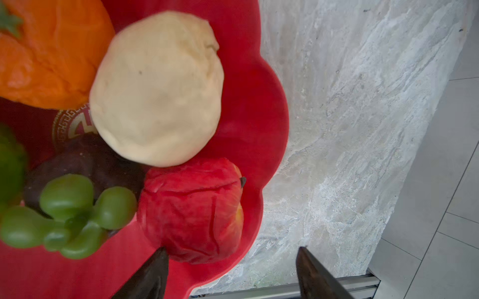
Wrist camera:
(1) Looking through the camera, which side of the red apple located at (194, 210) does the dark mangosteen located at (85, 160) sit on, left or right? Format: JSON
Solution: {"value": "left"}
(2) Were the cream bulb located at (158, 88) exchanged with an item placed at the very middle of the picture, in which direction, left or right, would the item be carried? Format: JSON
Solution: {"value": "left"}
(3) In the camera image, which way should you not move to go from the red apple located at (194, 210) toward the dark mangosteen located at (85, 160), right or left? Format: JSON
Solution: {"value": "right"}
